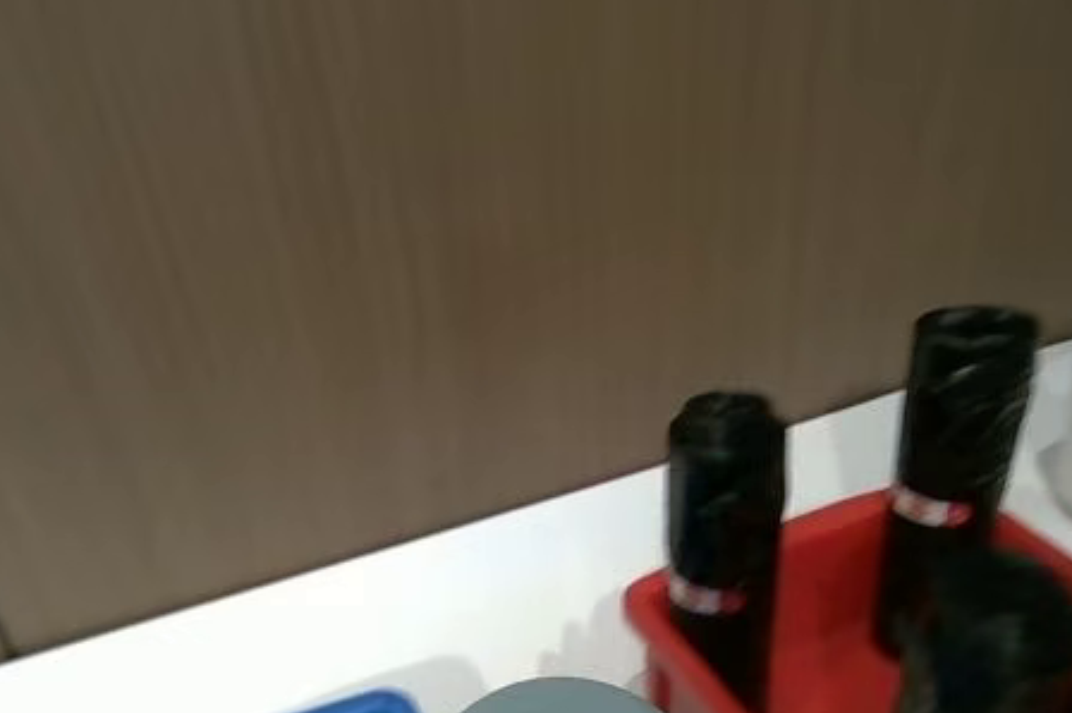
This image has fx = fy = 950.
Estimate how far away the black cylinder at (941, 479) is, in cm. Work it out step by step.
Physical size: about 4.1 cm
Opposite edges: (896, 473), (1002, 488)
Size in pixels = sqrt((1002 - 896)^2 + (488 - 473)^2) = 107 px
Depth = focal length * physical size / size in pixels = 950 * 4.1 / 107 = 36.4 cm
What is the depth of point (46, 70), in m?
0.360
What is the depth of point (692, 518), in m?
0.328
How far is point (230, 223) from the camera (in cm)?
41.6
